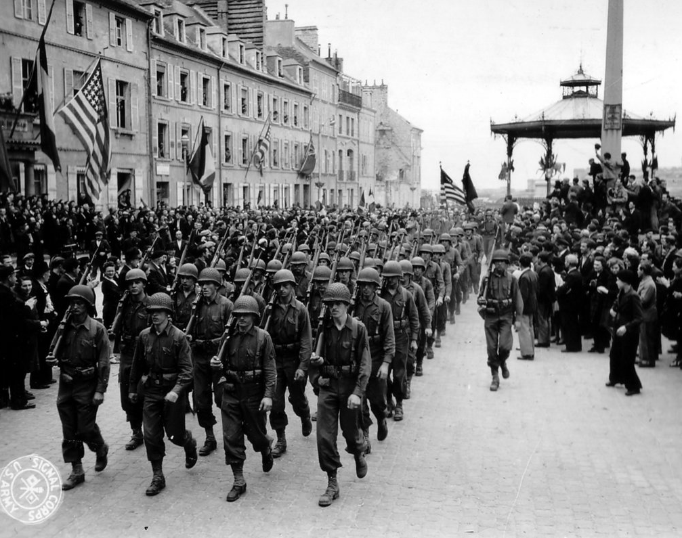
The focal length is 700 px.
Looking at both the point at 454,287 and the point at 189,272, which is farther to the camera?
the point at 454,287

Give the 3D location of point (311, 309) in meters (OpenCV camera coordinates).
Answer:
(-0.43, 0.58, 10.05)

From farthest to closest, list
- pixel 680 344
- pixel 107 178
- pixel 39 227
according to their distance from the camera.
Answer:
1. pixel 39 227
2. pixel 107 178
3. pixel 680 344

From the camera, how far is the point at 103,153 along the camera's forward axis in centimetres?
1583

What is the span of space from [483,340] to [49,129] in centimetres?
938

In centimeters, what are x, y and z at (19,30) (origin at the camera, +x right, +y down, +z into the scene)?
(-994, -740, 2167)

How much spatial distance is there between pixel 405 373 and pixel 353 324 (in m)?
2.35

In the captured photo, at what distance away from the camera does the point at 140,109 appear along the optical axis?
31.4 meters

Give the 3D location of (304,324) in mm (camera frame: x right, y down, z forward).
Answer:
(-425, 646, 8126)

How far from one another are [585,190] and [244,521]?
65.1ft

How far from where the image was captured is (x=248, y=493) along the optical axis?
6.88 meters

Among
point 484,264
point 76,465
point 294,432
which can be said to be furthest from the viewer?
point 484,264

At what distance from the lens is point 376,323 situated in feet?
27.3

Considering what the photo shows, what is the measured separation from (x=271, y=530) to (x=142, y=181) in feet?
91.3

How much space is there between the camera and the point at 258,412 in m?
7.05

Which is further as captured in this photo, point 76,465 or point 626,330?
point 626,330

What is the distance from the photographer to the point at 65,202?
24.4 metres

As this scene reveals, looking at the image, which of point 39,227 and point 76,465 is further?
point 39,227

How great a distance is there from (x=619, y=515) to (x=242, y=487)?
3536 mm

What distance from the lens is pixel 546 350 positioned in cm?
1367

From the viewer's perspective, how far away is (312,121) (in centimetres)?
5072

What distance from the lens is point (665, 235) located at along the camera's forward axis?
15615mm

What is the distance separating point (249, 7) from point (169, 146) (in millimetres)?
12329
